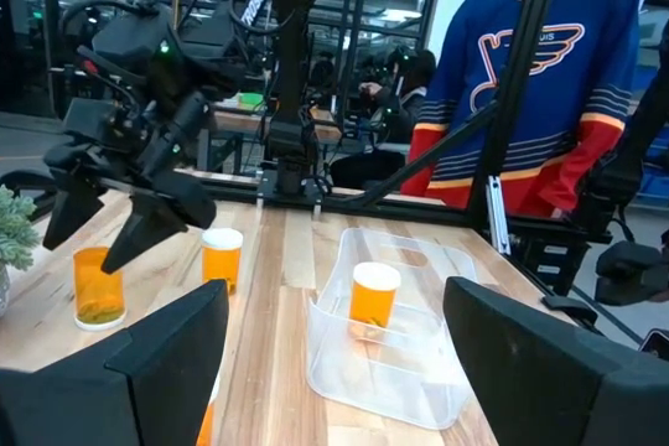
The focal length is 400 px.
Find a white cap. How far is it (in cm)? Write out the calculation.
Position in the image: (377, 276)
Endpoints: (353, 276), (400, 276)
Apparent span = 400 - 353 = 47 px
Actual span ~ 4.8 cm
Distance from the camera = focal length * actual span / apparent span = 400 * 4.8 / 47 = 40.9 cm
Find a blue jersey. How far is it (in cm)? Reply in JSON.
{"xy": [577, 92], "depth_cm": 80.2}
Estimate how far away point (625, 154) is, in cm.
73.8
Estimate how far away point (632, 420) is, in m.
0.052
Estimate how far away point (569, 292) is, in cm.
85.1
